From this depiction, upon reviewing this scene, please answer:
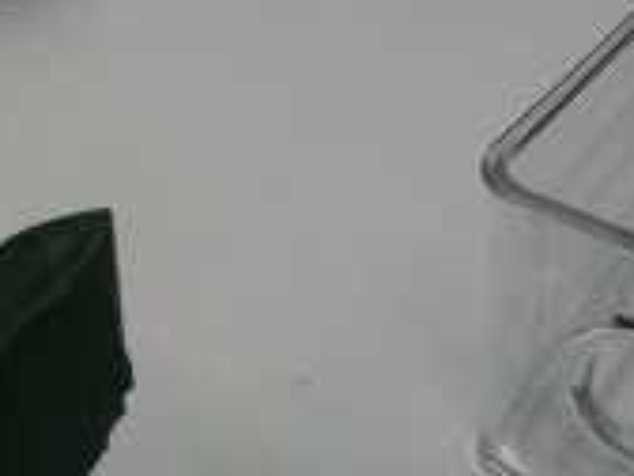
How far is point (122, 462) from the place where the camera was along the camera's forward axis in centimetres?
17.9

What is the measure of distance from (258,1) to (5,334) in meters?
0.294

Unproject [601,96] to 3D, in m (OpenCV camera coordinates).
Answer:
(0.054, -0.027, 0.152)

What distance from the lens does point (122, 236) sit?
0.773ft

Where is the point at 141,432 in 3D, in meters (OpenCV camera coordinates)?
(-0.038, 0.043, 0.185)

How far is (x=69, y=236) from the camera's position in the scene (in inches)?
3.50

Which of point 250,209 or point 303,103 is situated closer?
point 250,209

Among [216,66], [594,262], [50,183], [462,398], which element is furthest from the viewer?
[216,66]

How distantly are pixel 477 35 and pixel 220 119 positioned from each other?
0.349 ft

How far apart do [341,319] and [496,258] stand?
7.8 cm

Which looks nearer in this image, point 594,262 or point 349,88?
point 594,262

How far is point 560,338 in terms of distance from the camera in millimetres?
133

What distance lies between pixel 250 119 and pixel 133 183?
4.7cm

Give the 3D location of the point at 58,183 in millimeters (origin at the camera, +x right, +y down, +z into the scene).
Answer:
(-79, -17, 256)

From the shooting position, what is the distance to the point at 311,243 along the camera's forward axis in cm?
22.7

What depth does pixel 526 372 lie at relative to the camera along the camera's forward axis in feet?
0.473

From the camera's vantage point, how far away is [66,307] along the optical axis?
0.080 meters

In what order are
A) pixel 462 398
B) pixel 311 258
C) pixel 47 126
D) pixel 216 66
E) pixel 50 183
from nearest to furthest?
1. pixel 462 398
2. pixel 311 258
3. pixel 50 183
4. pixel 47 126
5. pixel 216 66

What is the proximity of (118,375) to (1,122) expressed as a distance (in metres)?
0.215

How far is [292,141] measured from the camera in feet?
0.870

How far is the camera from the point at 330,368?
19.4 cm

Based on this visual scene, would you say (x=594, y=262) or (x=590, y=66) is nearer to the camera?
(x=594, y=262)

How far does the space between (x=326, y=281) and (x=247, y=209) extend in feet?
0.128
